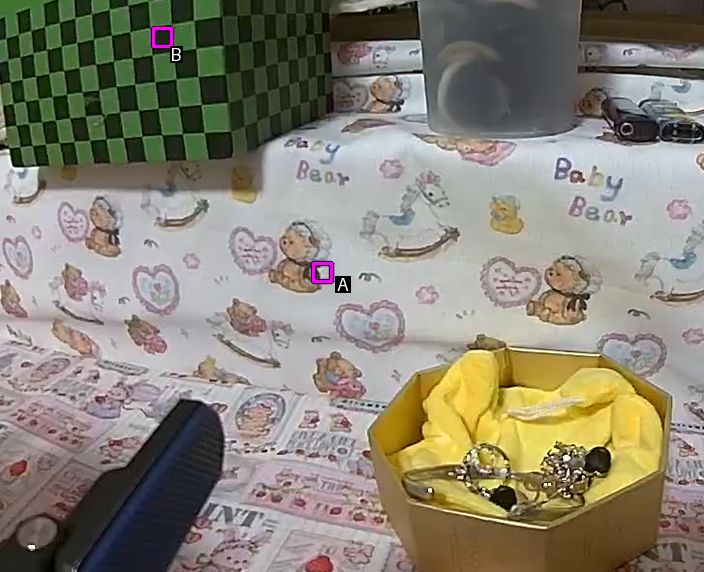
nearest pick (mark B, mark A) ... mark B
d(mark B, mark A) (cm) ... 14.1
